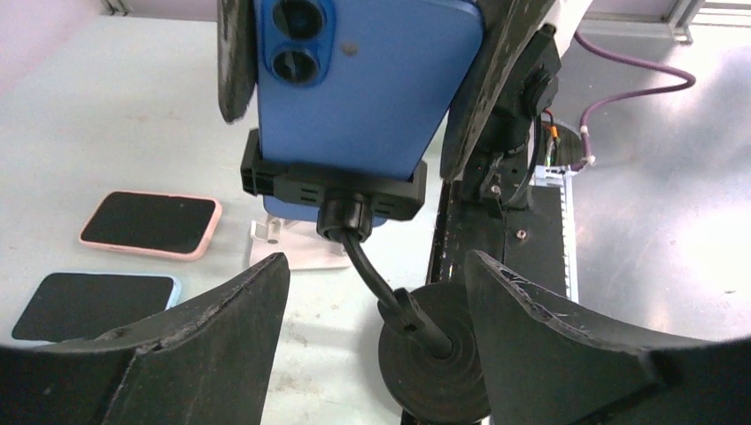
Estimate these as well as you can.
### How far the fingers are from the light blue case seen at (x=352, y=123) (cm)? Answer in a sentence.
The gap from the gripper tips to the light blue case seen at (x=352, y=123) is around 5.4 cm.

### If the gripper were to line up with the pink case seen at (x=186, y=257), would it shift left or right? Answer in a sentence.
The side of the gripper that the pink case seen at (x=186, y=257) is on is the left.

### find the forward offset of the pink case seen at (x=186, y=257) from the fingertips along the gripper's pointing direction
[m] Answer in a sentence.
The approach-axis offset between the TCP and the pink case seen at (x=186, y=257) is 0.136 m.

